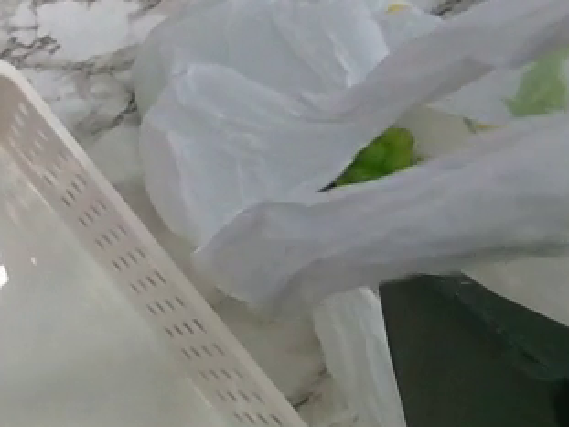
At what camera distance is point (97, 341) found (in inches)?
15.27

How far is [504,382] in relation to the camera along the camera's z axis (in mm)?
90

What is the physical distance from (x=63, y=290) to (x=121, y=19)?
0.171 meters

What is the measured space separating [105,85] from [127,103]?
0.017 meters

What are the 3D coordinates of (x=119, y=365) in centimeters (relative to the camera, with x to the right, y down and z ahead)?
(-9.1, 8.3, 39.1)

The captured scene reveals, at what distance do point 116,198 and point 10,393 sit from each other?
12.5 cm

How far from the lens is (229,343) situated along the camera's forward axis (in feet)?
1.103

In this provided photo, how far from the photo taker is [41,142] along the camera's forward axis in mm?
339

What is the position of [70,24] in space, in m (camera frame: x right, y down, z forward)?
(-0.130, -0.114, 0.419)

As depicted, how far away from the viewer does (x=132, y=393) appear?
391mm

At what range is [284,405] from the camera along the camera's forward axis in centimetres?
34.2

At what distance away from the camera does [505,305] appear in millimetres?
108

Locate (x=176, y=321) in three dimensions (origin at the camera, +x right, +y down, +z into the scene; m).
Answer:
(-0.056, 0.055, 0.365)

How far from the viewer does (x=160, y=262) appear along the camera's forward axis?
32.9 cm

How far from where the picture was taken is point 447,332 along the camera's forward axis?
0.363 ft
